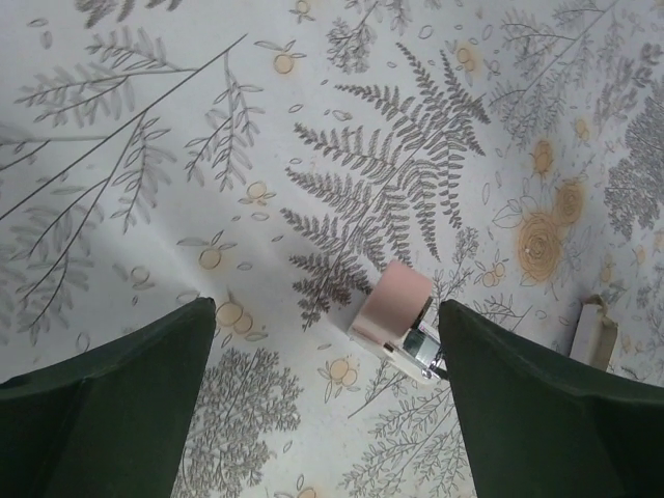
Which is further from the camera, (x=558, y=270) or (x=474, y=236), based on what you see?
(x=558, y=270)

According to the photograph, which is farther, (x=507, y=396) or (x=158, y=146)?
(x=158, y=146)

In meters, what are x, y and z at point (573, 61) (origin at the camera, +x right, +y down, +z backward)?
(0.157, -0.126, -0.261)

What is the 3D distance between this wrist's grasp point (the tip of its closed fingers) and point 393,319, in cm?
3.3

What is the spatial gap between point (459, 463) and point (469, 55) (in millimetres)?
230

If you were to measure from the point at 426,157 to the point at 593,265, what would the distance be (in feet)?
0.538

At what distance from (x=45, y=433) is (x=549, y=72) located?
0.298 meters

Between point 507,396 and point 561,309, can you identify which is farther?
point 561,309

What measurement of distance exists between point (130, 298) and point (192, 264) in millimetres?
25

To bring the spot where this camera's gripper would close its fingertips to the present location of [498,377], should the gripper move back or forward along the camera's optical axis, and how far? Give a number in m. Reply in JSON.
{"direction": "back", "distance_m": 0.054}

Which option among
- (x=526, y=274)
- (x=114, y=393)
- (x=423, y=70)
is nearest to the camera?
(x=114, y=393)

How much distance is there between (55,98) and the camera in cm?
13.6

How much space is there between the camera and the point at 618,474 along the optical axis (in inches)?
2.33

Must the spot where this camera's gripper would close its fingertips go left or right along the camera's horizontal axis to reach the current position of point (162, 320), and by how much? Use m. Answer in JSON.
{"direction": "left", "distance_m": 0.046}

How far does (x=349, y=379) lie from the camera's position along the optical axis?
0.194 metres

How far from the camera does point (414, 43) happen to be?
203mm

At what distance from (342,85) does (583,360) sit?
0.234m

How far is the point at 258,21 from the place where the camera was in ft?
0.545

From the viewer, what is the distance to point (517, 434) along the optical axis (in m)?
0.085

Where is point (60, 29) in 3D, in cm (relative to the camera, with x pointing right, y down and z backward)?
(-9.3, -7.7, -13.6)

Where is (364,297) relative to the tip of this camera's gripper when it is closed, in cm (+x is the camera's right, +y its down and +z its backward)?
(1.8, 0.2, -4.6)

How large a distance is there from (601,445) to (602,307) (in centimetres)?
25.4

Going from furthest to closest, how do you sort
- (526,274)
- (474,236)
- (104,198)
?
(526,274), (474,236), (104,198)

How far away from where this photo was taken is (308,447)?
0.608ft

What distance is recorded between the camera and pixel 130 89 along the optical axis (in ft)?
0.479

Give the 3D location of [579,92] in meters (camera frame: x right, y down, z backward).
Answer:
(0.163, -0.108, -0.266)

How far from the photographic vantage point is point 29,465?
0.061 m
